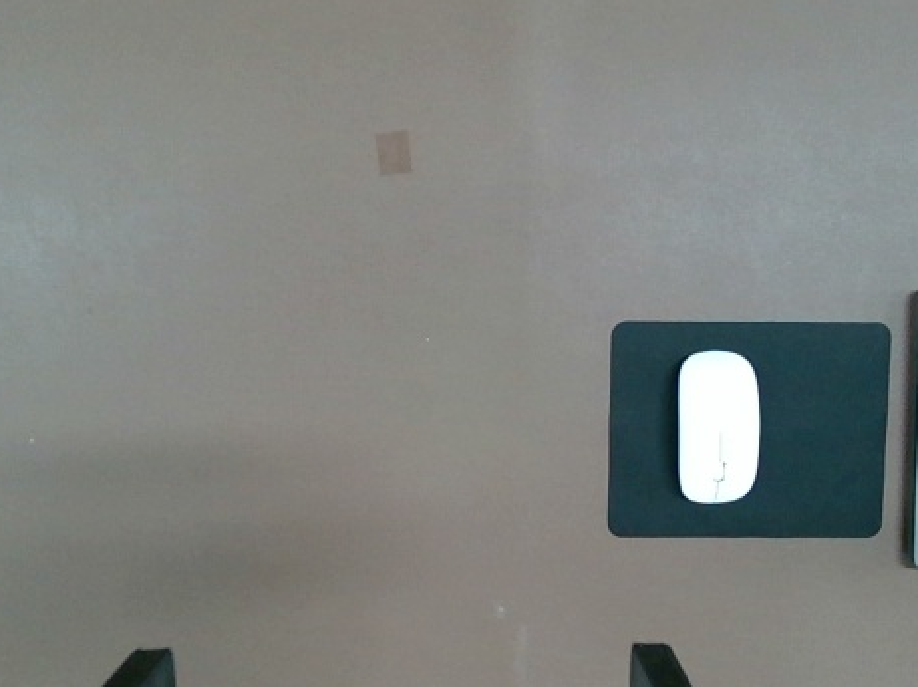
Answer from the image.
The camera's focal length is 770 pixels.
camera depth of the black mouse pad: 22.4 inches
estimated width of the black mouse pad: 8.1 inches
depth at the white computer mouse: 22.1 inches
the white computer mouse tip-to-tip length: 4.4 inches
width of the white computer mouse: 2.4 inches
